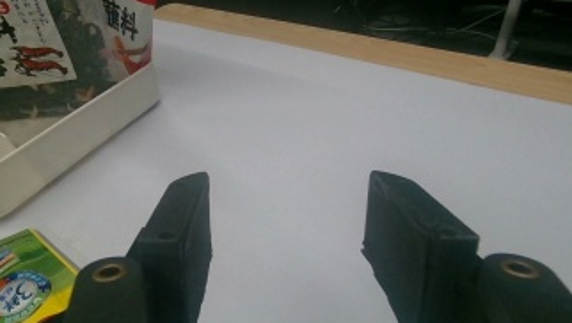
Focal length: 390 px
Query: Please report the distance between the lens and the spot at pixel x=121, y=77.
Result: 36.2 cm
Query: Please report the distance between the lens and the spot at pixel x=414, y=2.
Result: 186.2 cm
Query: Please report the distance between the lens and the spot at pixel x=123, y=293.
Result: 5.9 cm
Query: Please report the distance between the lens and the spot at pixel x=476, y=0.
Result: 186.0 cm
